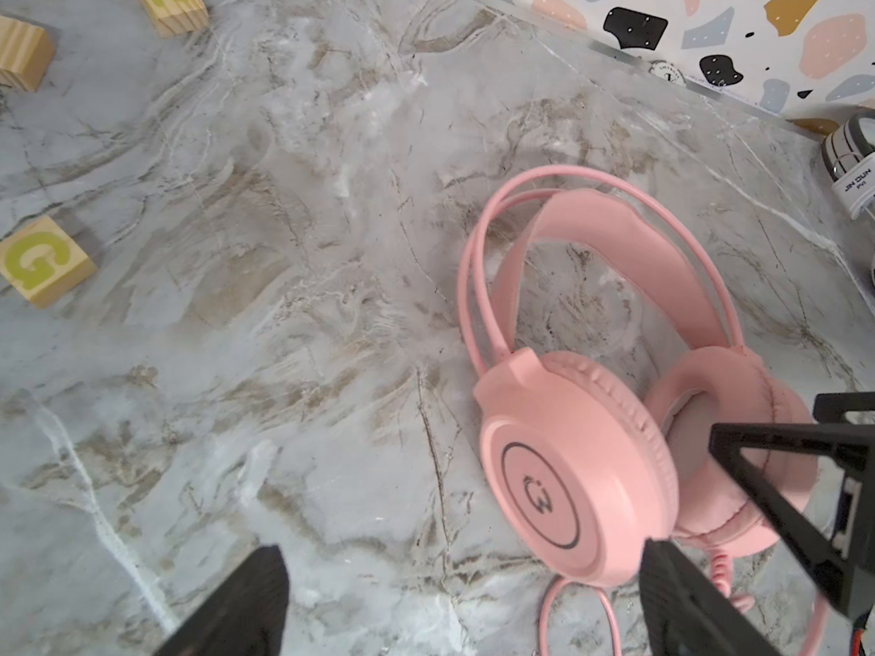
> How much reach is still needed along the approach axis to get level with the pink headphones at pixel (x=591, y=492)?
approx. 80 mm
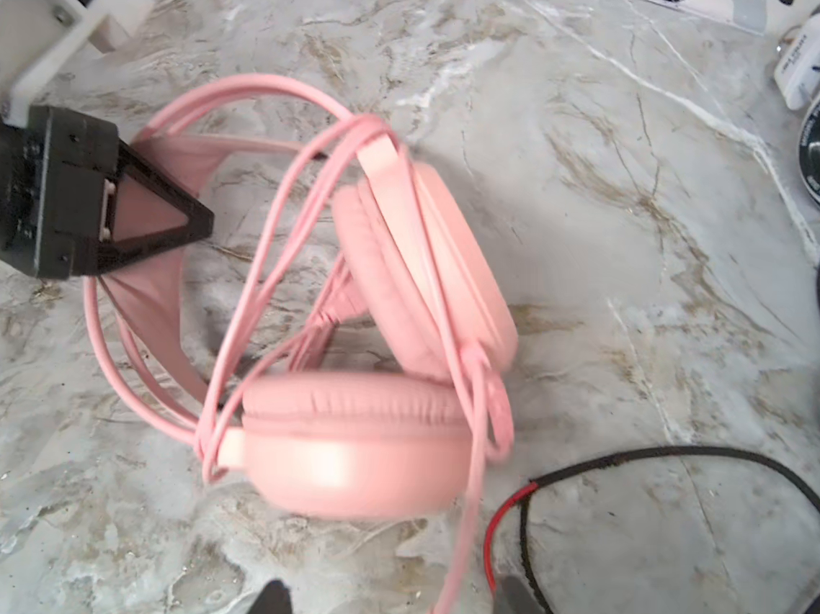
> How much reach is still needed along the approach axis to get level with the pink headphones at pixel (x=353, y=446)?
approx. 73 mm
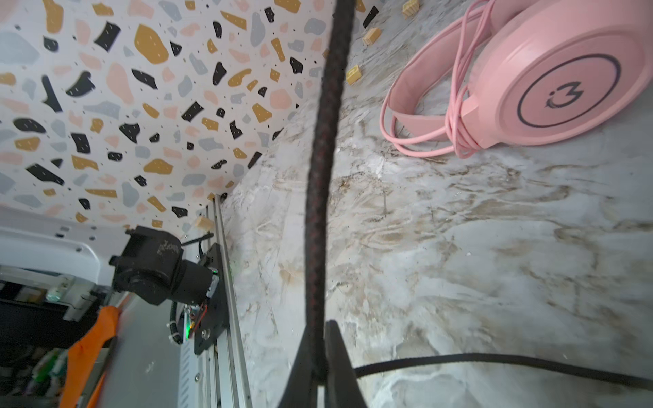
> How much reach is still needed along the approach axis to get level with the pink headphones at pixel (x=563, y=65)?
approx. 104 mm
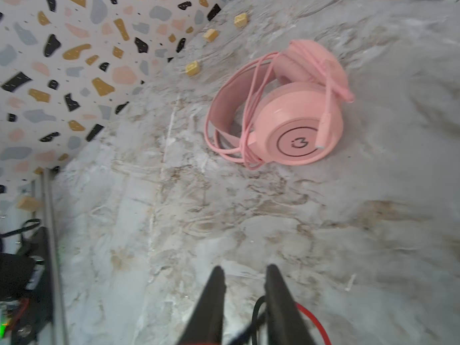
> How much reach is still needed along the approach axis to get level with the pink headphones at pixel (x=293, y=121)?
approx. 152 mm
